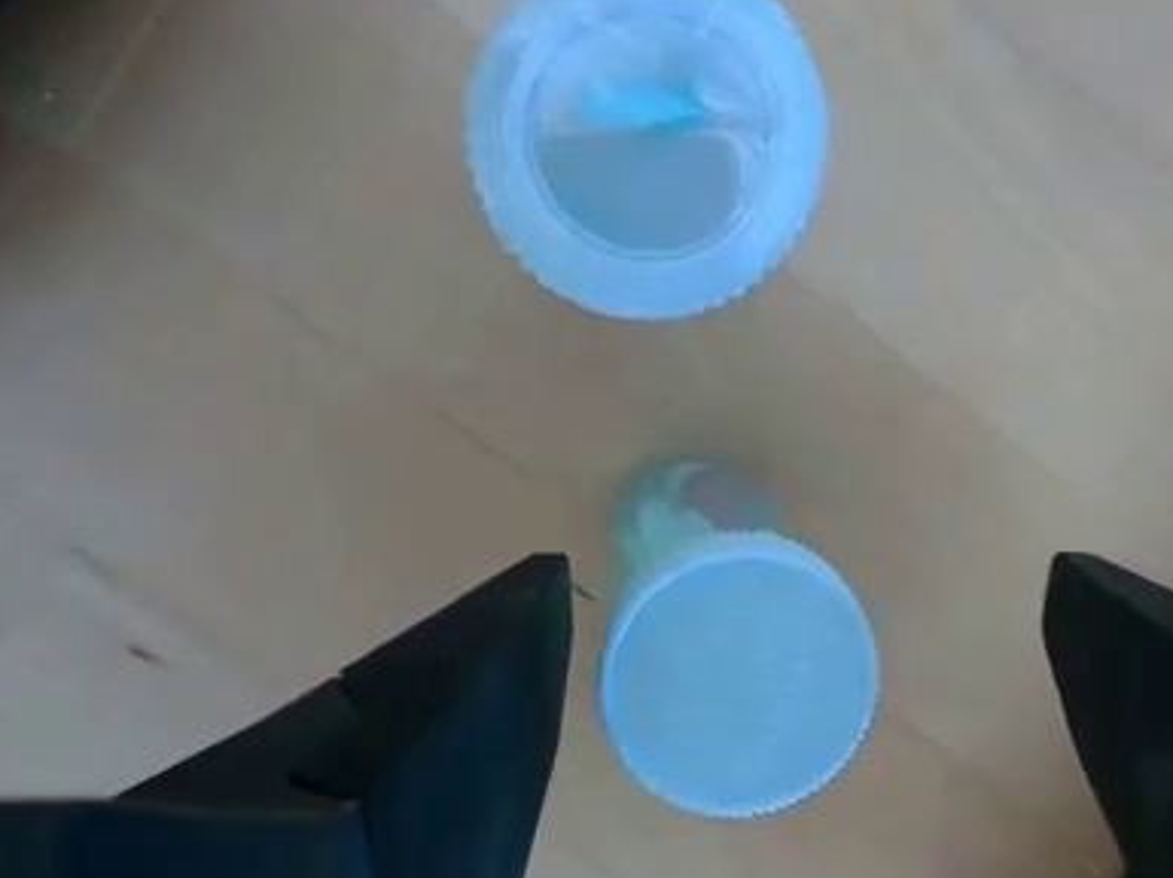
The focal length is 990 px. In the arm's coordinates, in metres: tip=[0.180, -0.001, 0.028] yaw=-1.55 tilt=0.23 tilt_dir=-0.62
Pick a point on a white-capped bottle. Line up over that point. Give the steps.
White-capped bottle: pixel (741, 675)
Where the gripper would land: (804, 598)
Offset right in the picture ≈ -0.010 m
Offset up in the picture ≈ -0.001 m
Picture right, in the arm's axes = (cos(yaw), sin(yaw)) = (cos(-1.55), sin(-1.55)) = (0.021, -1.000)
Picture up, in the arm's axes = (-sin(yaw), cos(yaw)) = (1.000, 0.021)
Move = offset right × picture right + offset up × picture up = -0.010 × (0.021, -1.000) + (-0.001) × (1.000, 0.021) = (-0.001, 0.010) m
Goal = tip + move = (0.180, -0.001) + (-0.001, 0.010) = (0.179, 0.009) m
Length of the move = √((-0.001)² + 0.010²) = 0.010 m
Lined up before the move (within 0.02 m)? 0.010 < 0.02, so yes
